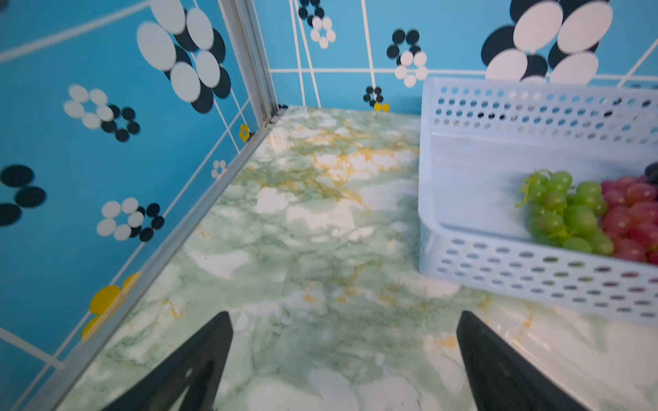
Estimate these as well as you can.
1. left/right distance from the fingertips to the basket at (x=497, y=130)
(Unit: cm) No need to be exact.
Right by 24 centimetres.
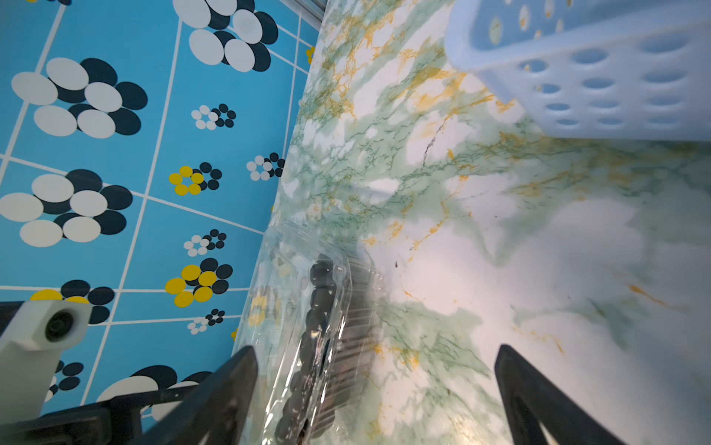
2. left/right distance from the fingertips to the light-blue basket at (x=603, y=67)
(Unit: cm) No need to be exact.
Right by 7 centimetres.
